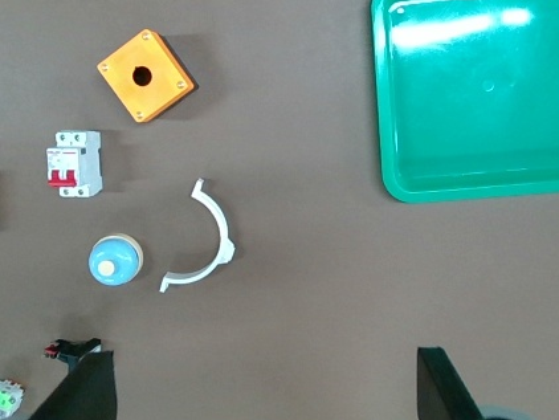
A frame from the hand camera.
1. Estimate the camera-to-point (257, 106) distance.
62.4 cm
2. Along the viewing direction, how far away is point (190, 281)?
66.0 cm
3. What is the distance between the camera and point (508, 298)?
65.6 cm
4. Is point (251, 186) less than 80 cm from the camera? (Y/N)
Y
